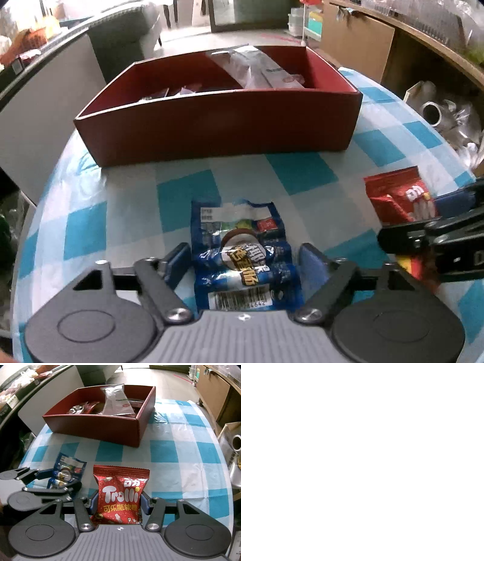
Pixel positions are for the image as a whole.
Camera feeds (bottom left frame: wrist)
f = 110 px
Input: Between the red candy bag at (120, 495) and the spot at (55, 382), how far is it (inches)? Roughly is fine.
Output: 28 inches.
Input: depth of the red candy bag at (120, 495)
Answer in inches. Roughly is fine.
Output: 5 inches.
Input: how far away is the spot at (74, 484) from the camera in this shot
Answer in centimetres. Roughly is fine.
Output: 17 centimetres.
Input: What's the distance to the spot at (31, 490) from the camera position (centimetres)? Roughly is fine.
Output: 11 centimetres.
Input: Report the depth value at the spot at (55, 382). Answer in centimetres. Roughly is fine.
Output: 45 centimetres.
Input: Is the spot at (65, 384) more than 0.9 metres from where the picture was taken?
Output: No.
